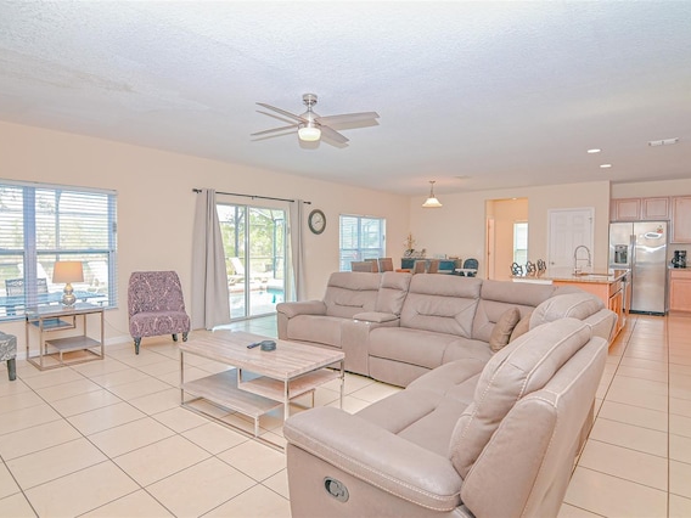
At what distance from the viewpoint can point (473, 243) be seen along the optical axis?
9573 millimetres

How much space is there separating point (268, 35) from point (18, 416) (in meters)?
3.25

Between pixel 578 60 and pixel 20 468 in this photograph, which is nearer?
pixel 20 468

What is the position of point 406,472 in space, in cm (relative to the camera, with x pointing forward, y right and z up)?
(133, 20, -69)

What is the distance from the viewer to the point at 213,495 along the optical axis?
2110mm

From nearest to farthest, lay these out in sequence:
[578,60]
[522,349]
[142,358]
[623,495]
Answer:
[522,349], [623,495], [578,60], [142,358]

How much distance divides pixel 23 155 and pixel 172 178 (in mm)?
1691

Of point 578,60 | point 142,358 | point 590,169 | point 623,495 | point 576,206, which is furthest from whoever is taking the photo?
point 576,206

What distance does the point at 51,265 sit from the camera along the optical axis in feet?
15.2

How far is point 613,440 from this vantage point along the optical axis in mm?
2785

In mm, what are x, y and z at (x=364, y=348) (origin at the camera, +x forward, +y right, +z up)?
(3914, 177, -858)

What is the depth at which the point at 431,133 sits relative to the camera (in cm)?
458

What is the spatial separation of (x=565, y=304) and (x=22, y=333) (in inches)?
208

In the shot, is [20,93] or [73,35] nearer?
[73,35]

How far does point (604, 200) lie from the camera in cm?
799

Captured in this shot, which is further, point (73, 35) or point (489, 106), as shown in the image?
point (489, 106)

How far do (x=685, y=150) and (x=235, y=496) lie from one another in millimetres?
6563

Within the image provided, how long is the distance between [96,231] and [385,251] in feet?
20.6

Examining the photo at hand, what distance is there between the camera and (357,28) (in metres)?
2.36

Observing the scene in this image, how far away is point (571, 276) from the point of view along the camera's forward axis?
5.67m

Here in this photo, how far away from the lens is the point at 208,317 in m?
6.01

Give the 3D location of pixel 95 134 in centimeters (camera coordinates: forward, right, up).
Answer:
(467, -292, 146)

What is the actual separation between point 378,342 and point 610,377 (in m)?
2.33
